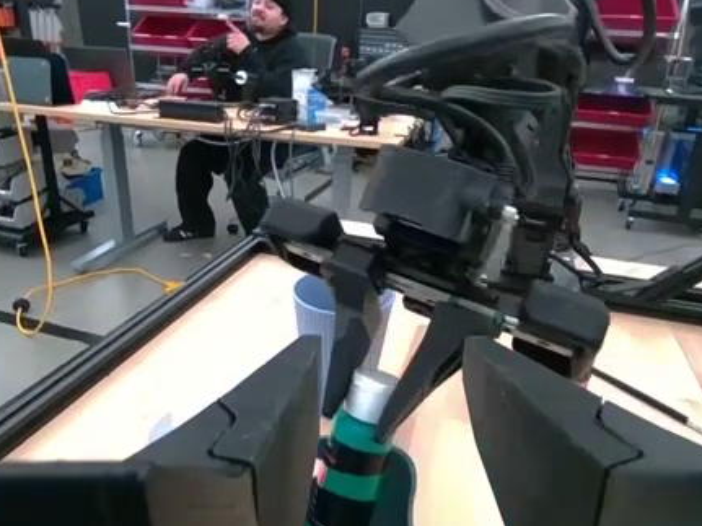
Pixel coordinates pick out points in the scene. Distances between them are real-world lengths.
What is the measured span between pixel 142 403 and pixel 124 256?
8.621 feet

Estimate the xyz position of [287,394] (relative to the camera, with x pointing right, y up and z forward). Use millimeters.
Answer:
(-9, -19, 77)

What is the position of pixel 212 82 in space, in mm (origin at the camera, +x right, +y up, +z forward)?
(-611, 796, 2328)

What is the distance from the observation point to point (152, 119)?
216.1 centimetres

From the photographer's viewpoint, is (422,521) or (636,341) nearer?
(422,521)

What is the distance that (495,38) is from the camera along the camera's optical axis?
0.233 m

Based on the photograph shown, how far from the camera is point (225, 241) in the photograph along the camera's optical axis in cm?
304.2

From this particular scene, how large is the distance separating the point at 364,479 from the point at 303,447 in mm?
182

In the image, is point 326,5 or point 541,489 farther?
point 326,5

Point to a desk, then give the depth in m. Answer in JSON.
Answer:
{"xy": [331, 134], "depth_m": 2.005}

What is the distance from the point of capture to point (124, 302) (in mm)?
2361

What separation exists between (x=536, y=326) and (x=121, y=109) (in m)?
2.429

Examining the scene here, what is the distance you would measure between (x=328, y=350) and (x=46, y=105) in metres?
2.455

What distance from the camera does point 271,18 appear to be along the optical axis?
2.256m

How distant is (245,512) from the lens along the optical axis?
0.186 feet

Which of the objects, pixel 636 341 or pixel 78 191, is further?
pixel 78 191

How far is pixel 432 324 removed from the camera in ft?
0.858

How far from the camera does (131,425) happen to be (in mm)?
411
